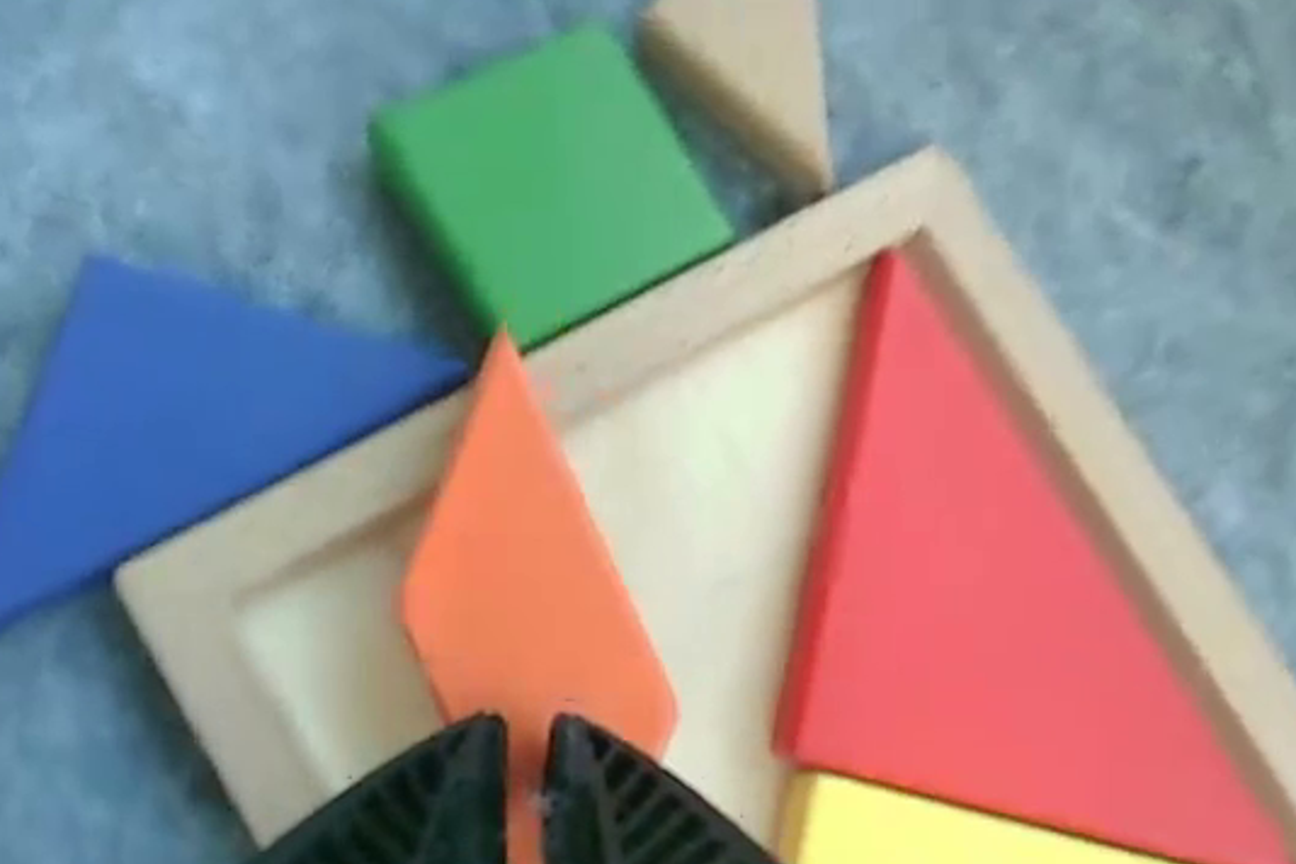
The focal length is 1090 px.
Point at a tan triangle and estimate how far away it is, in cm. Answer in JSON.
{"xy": [753, 64], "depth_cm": 12.7}
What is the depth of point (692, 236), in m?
0.121
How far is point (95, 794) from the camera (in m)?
0.112
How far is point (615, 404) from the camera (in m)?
0.119
